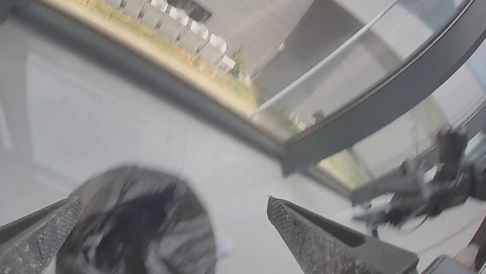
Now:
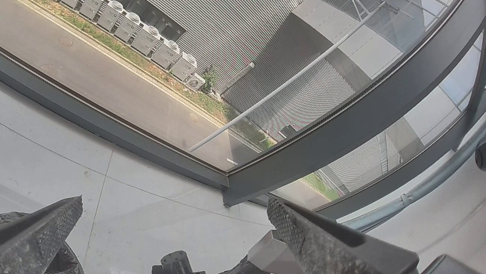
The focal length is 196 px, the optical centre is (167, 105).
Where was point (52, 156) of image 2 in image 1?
[132, 119]
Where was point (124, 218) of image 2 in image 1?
[203, 181]
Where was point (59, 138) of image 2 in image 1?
[136, 103]
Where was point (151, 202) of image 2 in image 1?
[223, 166]
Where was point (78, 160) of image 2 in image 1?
[156, 124]
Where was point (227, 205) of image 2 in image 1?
[285, 176]
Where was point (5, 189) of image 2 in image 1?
[88, 152]
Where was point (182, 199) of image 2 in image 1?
[247, 165]
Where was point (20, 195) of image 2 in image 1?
[105, 158]
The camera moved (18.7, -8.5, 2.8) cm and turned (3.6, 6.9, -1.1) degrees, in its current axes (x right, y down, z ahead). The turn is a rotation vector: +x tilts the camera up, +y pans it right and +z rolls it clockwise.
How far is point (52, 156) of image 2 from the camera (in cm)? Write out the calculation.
Same point in image 1: (132, 119)
Lens distortion: too large to triangulate
Depth ≈ 57.6 cm
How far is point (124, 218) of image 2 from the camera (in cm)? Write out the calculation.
Same point in image 1: (203, 181)
Lens distortion: too large to triangulate
Depth ≈ 60.7 cm
